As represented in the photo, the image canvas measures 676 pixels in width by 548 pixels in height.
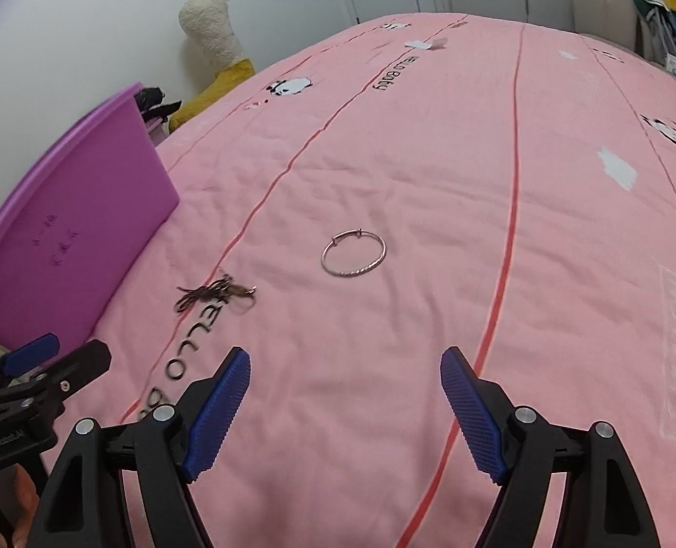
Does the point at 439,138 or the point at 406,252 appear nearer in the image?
the point at 406,252

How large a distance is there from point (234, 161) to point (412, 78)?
33.0 cm

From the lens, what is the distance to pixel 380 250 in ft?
0.785

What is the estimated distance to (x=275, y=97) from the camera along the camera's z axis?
49.2 centimetres

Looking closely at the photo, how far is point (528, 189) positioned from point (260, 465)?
0.319 meters

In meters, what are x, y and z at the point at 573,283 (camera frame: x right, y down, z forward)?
(0.177, 0.006, 0.177)

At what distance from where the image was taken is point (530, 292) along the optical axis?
18.4 centimetres

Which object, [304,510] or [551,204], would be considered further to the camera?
[551,204]

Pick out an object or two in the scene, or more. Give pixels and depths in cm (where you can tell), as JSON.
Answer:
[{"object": "pink quilt", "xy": [441, 167], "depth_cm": 27.9}, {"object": "tangled brown cord necklace", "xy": [211, 293]}, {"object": "purple plastic tub", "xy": [65, 236]}, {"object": "thin silver bangle", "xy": [354, 255]}]

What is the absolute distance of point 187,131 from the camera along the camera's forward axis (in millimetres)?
516

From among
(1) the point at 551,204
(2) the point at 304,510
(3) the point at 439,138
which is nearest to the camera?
(2) the point at 304,510

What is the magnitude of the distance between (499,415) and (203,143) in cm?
53.8

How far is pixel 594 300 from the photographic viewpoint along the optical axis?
0.536ft

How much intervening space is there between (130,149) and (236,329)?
25.1 cm

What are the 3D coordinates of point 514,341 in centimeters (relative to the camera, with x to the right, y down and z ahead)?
(11.5, 4.4, 17.0)

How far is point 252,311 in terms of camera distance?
237mm

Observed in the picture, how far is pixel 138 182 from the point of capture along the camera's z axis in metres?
0.296

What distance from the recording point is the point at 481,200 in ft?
0.797
